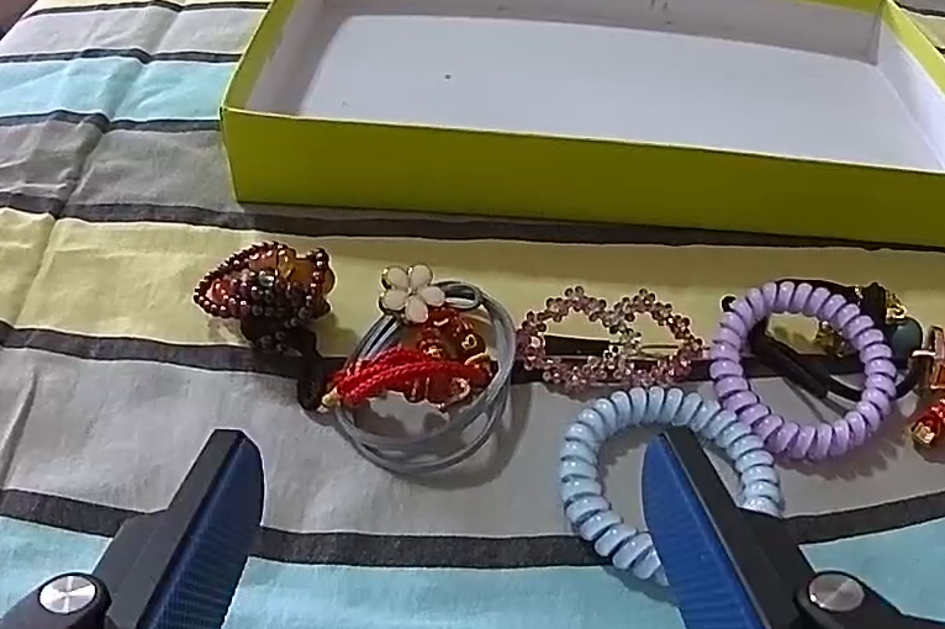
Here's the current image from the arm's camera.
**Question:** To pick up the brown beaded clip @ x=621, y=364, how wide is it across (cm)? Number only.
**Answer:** 2.2

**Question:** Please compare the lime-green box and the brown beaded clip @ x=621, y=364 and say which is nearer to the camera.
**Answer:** brown beaded clip

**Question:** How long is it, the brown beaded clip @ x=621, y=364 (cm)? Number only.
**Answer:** 4.7

